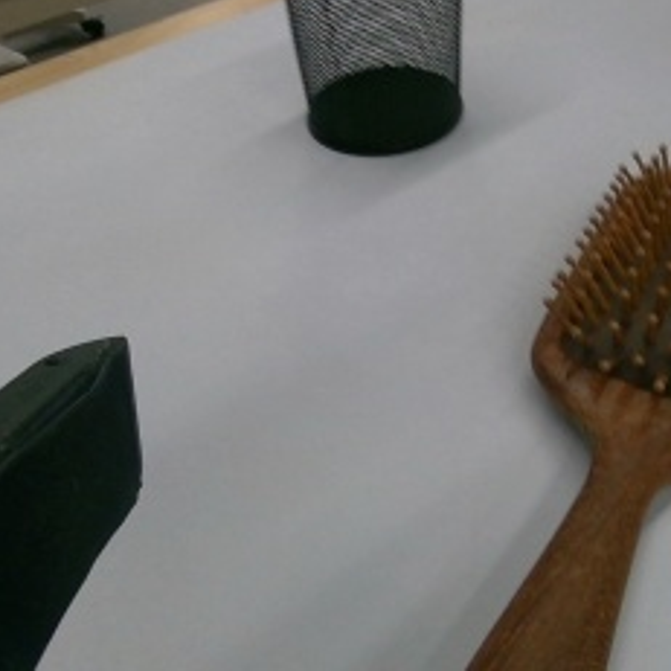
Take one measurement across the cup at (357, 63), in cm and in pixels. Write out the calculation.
True size ≈ 7.4 cm
Edge pixels: (300, 63), (457, 63)
Size in the image = 457 - 300 = 157 px
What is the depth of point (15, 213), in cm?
31.0
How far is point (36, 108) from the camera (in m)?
0.383
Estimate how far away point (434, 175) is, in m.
0.297
